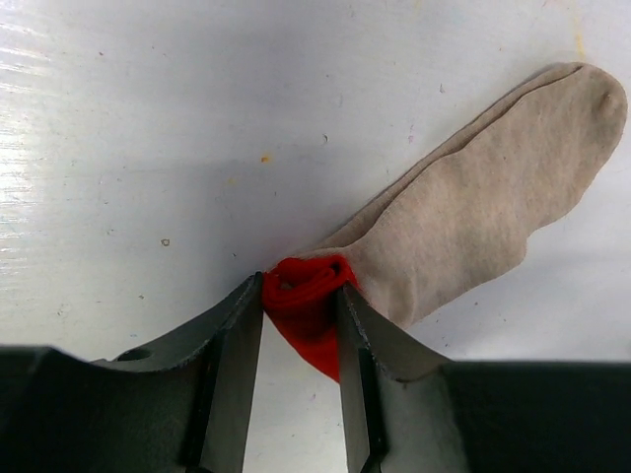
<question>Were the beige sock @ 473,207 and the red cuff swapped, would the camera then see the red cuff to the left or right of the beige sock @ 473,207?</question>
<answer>right</answer>
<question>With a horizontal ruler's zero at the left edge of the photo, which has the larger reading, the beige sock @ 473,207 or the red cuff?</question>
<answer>the beige sock</answer>
